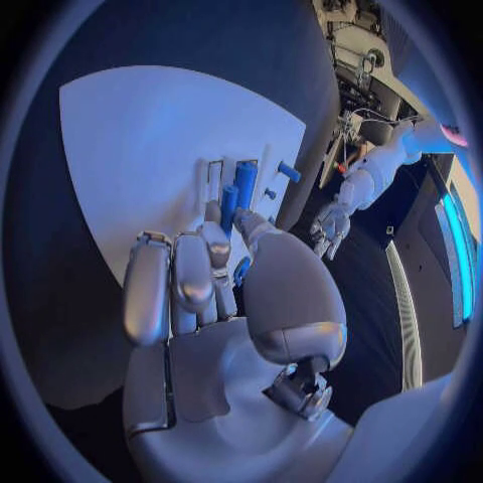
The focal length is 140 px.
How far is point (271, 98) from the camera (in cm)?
14.9
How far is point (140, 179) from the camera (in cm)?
8.9
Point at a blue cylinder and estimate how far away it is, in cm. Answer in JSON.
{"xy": [246, 175], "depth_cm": 14.8}
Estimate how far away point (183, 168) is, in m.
0.12
